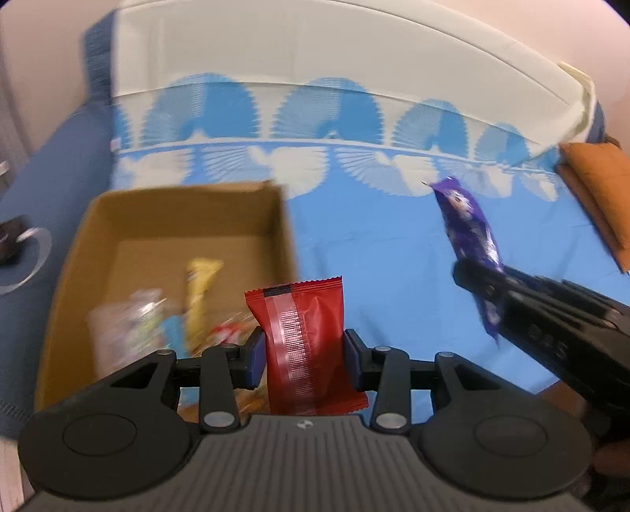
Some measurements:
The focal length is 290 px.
(1) Which is the closer of the two, the open cardboard box @ 95,244 or the red snack packet @ 305,343?
(1) the open cardboard box
(2) the red snack packet
Solution: (2)
(2) How far off is the white headboard-like cushion @ 315,47 from whoever took this picture?
(1) 30.8 inches
(2) 20.4 inches
Solution: (2)
(3) Tell me which of the surface at 271,349 and the surface at 177,194 is more distant from the lens.
(1) the surface at 177,194
(2) the surface at 271,349
Solution: (1)
(4) Between the surface at 217,191 and the surface at 521,238, which is at greater depth?
(1) the surface at 217,191
(2) the surface at 521,238
Solution: (2)
(5) distance from camera to the surface at 160,203?
(1) 21.7 inches
(2) 15.4 inches
(3) 11.0 inches
(4) 30.6 inches
Solution: (2)
